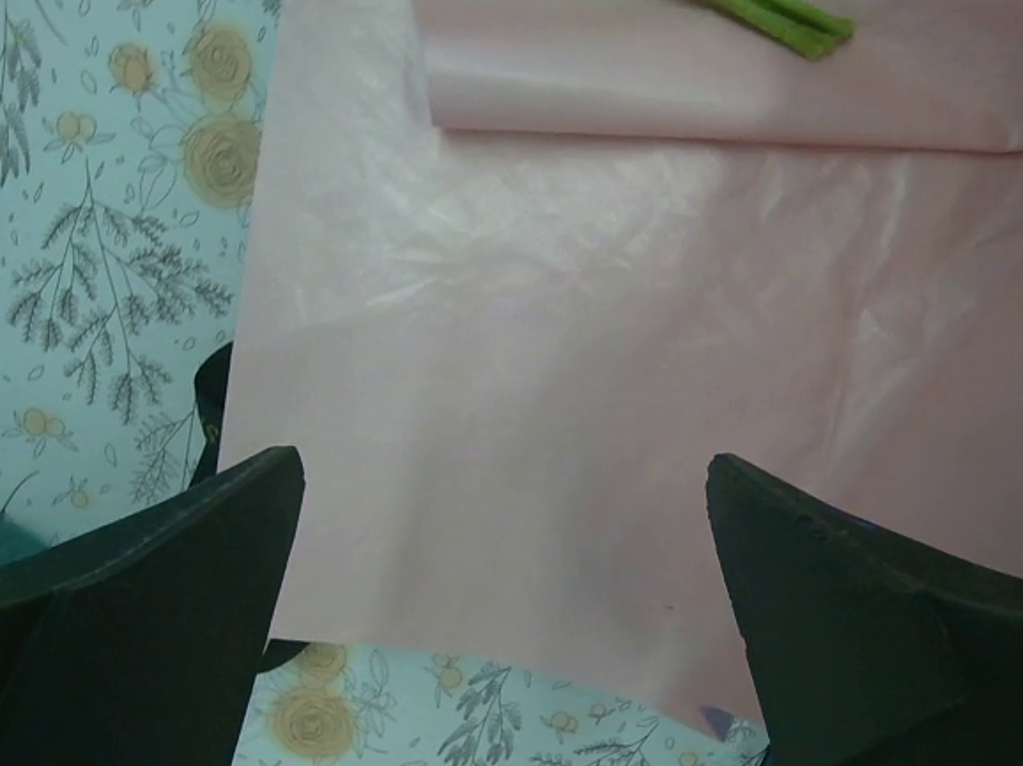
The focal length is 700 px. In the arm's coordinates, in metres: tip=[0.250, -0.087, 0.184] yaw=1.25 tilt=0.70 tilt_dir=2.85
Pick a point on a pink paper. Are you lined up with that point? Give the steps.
Pink paper: at (508, 337)
Where the gripper would land if lowered vertically: (515, 360)
Error right in the picture ≈ -0.003 m
Error up in the picture ≈ 0.011 m
Picture right, in the arm's axes = (cos(yaw), sin(yaw)) = (cos(1.25), sin(1.25)) = (0.315, 0.949)
Picture up, in the arm's axes = (-sin(yaw), cos(yaw)) = (-0.949, 0.315)
Move = error right × picture right + error up × picture up = -0.003 × (0.315, 0.949) + 0.011 × (-0.949, 0.315) = (-0.011, 0.001) m
Goal = tip + move = (0.250, -0.087) + (-0.011, 0.001) = (0.239, -0.086) m
Length of the move = √((-0.011)² + 0.001²) = 0.011 m
Lined up (within 0.02 m)? 0.011 < 0.02, so yes
